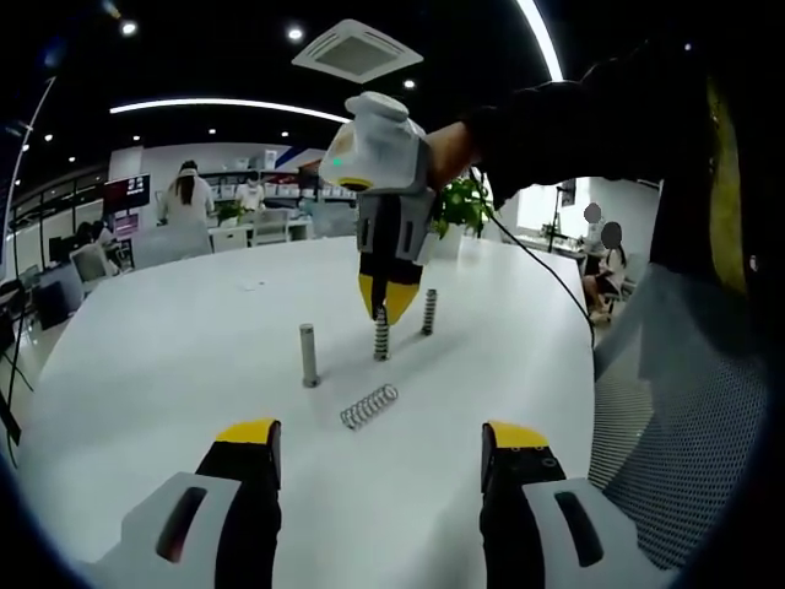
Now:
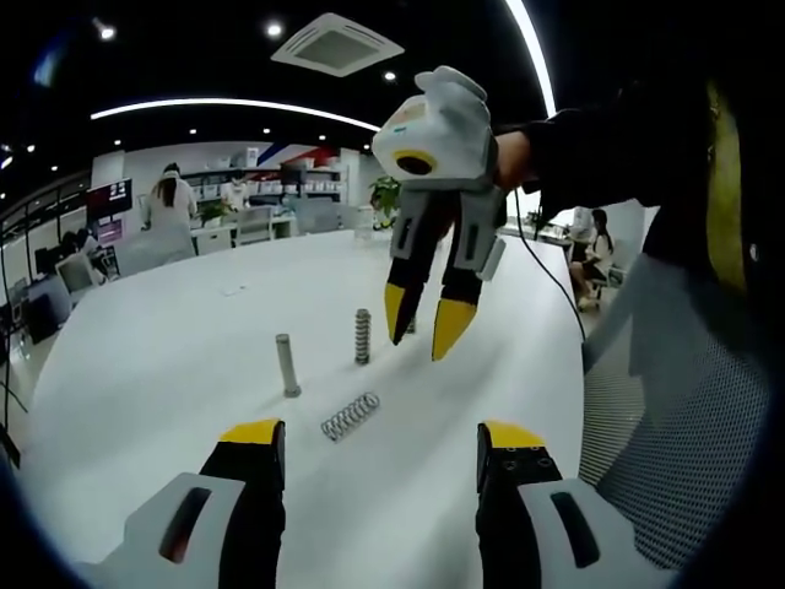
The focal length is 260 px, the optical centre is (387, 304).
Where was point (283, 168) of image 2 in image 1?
[301, 172]
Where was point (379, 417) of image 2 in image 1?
[397, 409]
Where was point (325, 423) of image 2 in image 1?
[344, 412]
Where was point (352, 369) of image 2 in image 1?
[372, 362]
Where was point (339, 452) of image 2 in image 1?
[356, 442]
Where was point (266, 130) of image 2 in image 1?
[285, 134]
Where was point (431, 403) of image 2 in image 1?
[448, 398]
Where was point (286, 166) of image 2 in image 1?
[304, 170]
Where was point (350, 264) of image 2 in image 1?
hidden
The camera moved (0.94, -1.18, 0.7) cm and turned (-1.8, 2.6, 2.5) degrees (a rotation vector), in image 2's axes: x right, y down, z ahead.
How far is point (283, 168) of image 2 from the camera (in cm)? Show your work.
Match in image 1: (301, 172)
Lens distortion: too large to triangulate
Depth by eye ≈ 391.2 cm
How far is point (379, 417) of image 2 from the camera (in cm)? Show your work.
Match in image 1: (397, 409)
Lens distortion: too large to triangulate
Depth by eye ≈ 19.6 cm
